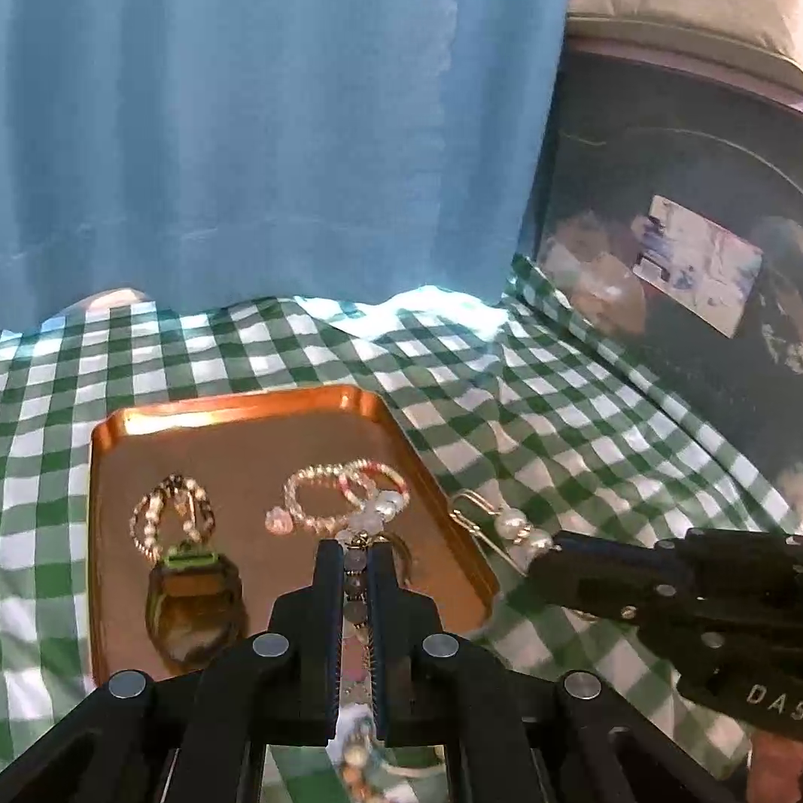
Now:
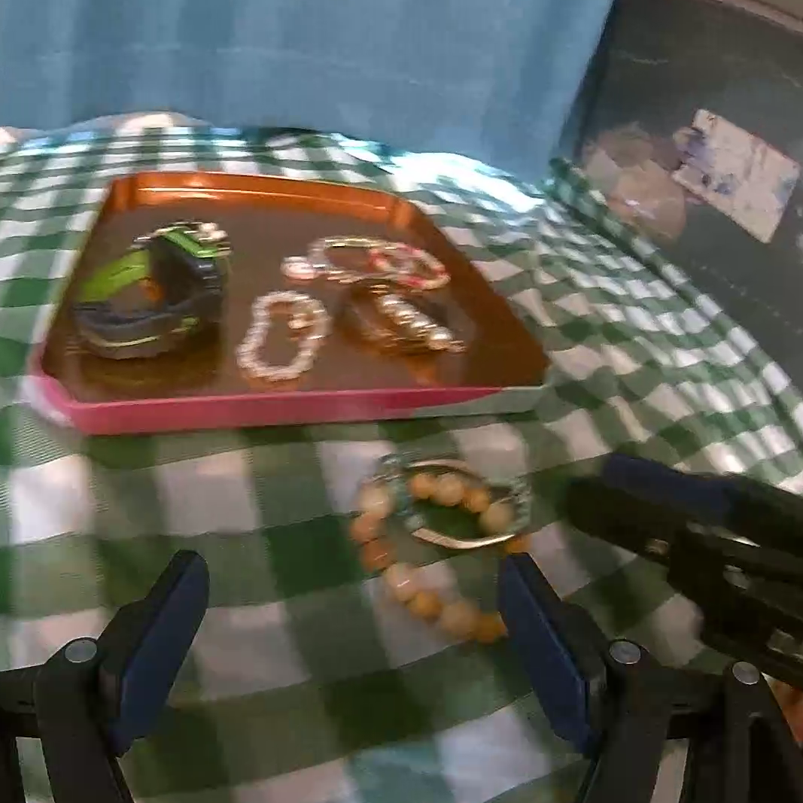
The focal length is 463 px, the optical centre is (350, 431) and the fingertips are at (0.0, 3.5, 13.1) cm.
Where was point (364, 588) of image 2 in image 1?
out of view
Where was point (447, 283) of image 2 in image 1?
[408, 504]
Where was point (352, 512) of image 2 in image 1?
[342, 763]
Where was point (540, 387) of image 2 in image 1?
[488, 622]
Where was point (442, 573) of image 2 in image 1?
[407, 794]
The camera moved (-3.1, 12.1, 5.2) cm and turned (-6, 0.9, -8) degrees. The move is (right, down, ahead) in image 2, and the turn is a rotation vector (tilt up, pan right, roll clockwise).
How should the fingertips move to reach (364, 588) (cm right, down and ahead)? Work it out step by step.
In image 1: out of view, so can't triangulate
Estimated depth ≈ 14.6 cm
Right of the camera ≈ 0.5 cm
Down from the camera ≈ 5.2 cm
Offset = (right, down, depth) − fingertips = (0.5, 5.2, 14.6) − (0.0, 3.5, 13.1) = (0.5, 1.7, 1.5) cm
Between the fingers? no
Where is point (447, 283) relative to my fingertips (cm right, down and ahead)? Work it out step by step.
In image 1: (408, 504)
Lens distortion: small
With the camera's turn undone = (408, 504) rotated by (6, -0.9, 8) degrees = (393, 462)
Disparity in y = 462 − 283 = 179 px
Pixels from centre = 462 − 431 = 31 px
Depth = (focal length × move down − pixels from centre × move ahead) / disparity = (463 × 12.1 − 31 × 5.2) / 179 = (5602.3 − 161.2) / 179 = 5441.1 / 179 = 30.4 cm
Right of the camera ≈ 6.7 cm
Down from the camera ≈ -10.2 cm
Offset = (right, down, depth) − fingertips = (6.7, -10.2, 30.4) − (0.0, 3.5, 13.1) = (6.7, -13.7, 17.3) cm
Between the fingers? no
